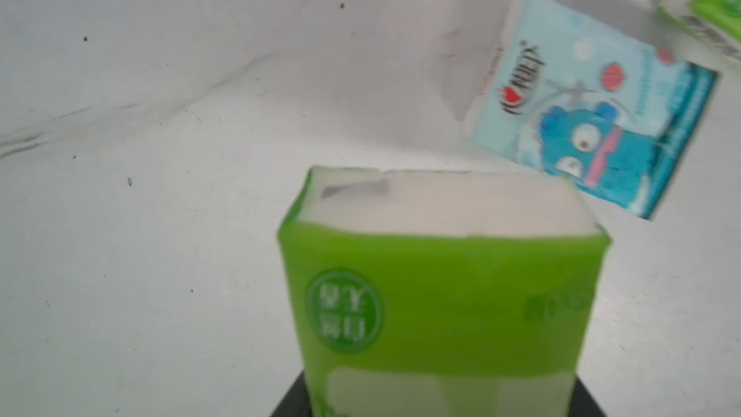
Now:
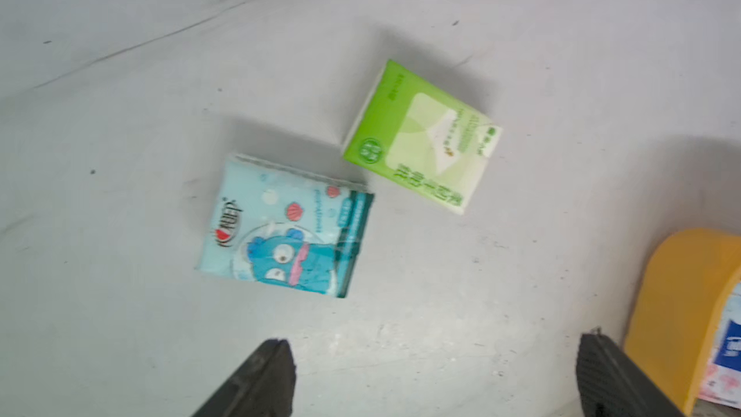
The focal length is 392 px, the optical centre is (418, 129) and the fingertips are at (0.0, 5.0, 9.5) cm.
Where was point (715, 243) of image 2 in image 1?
out of view
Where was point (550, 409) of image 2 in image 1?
out of view
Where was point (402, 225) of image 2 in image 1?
[734, 132]
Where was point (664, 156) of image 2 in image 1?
out of view
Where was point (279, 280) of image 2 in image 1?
[573, 176]
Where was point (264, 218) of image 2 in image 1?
[570, 80]
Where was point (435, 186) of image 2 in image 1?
out of view
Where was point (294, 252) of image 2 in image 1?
[600, 138]
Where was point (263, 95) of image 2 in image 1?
out of view
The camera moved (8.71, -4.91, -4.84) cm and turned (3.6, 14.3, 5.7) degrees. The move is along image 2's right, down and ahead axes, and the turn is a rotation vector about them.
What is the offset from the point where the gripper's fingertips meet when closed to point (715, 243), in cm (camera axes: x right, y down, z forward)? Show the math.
Match in image 1: out of view, so can't triangulate
Estimated depth ≈ 24.7 cm
Right of the camera ≈ 18.7 cm
Down from the camera ≈ 6.7 cm
Offset = (right, down, depth) − fingertips = (18.7, 6.7, 24.7) − (0.0, 5.0, 9.5) = (18.7, 1.7, 15.2) cm
Between the fingers? no
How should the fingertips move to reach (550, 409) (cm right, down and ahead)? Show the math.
Match in image 1: out of view, so can't triangulate
Estimated depth ≈ 27.8 cm
Right of the camera ≈ 9.3 cm
Down from the camera ≈ 18.6 cm
Offset = (right, down, depth) − fingertips = (9.3, 18.6, 27.8) − (0.0, 5.0, 9.5) = (9.3, 13.6, 18.3) cm
Between the fingers? no
